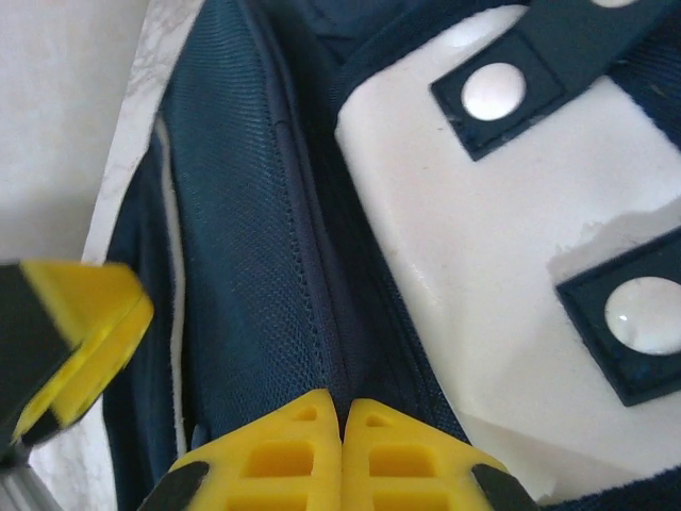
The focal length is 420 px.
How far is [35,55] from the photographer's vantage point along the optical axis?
19.53 inches

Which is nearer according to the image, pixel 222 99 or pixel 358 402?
pixel 358 402

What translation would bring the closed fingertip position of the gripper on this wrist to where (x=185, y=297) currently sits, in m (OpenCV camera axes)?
(-0.067, -0.019, 0.087)

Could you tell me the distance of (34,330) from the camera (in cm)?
13.4

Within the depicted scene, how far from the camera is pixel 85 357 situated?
5.82 inches

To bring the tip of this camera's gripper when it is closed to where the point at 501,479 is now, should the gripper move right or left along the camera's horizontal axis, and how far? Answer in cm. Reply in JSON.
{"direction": "right", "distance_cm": 2.3}

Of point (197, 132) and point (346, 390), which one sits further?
point (197, 132)

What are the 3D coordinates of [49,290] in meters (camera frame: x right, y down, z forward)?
(-0.098, 0.010, 0.139)

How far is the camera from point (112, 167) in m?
0.496

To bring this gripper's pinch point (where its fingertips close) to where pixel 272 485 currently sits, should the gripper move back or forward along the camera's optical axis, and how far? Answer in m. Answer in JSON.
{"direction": "back", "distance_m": 0.034}

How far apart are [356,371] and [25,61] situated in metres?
0.601

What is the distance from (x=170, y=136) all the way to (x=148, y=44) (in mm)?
396

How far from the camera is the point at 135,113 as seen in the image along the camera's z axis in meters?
0.483

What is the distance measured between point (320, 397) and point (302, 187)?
5.6 centimetres

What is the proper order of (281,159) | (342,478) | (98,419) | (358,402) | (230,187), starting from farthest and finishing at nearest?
(98,419), (230,187), (281,159), (358,402), (342,478)

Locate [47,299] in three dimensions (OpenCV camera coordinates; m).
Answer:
(-0.097, 0.014, 0.138)

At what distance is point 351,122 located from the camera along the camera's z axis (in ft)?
0.384

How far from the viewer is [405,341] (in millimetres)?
112

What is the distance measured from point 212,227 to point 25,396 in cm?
7.8

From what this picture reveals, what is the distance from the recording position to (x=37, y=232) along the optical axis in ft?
1.716

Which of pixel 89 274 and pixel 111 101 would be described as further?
pixel 111 101

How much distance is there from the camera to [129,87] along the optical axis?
1.661 ft

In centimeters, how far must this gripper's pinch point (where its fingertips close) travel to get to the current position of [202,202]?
10.2

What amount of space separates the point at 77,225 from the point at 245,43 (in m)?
0.525

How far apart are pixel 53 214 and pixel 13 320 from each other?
0.487m

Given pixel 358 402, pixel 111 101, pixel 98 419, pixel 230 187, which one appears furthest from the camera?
pixel 111 101

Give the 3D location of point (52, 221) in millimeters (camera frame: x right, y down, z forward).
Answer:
(-371, -48, 535)
